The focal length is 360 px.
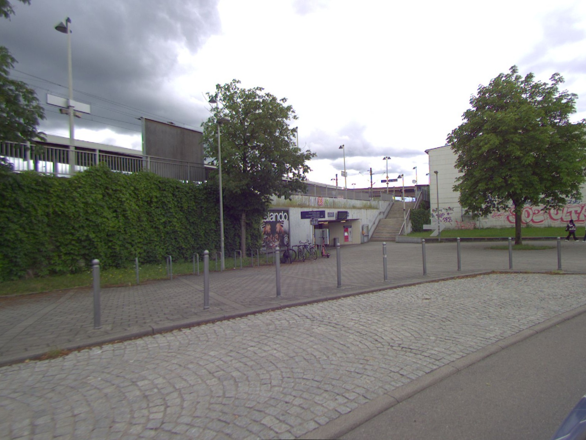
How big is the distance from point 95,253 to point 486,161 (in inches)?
832

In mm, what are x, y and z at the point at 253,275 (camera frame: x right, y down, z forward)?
(-1269, 1726, 11868)

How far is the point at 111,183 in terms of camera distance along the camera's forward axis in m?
14.4

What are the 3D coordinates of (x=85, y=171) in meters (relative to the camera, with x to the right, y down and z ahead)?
(-7.77, -1.75, 13.86)

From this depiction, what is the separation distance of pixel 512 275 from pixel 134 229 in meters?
13.5

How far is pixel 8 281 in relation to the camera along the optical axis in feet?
37.5

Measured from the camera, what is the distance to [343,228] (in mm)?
37307

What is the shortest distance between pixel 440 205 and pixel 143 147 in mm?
31920

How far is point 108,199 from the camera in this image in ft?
46.7

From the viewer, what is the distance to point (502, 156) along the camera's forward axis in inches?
918

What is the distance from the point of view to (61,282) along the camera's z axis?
11.1 meters

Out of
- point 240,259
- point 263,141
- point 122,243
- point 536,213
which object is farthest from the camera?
point 536,213

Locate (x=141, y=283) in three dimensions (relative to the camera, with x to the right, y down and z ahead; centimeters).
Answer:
(-466, 188, 1137)

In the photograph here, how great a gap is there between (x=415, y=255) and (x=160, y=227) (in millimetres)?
12935

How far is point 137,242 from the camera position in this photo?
15.3 m

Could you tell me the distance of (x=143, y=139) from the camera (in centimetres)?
1692

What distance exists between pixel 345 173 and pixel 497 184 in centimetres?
2049

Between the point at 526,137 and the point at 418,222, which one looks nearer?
the point at 526,137

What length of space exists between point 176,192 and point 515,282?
13962 millimetres

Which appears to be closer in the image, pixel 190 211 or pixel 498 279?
pixel 498 279

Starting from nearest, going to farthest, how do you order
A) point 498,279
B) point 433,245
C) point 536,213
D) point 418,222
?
1. point 498,279
2. point 433,245
3. point 536,213
4. point 418,222

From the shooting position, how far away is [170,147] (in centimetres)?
1822

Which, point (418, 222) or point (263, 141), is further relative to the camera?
point (418, 222)
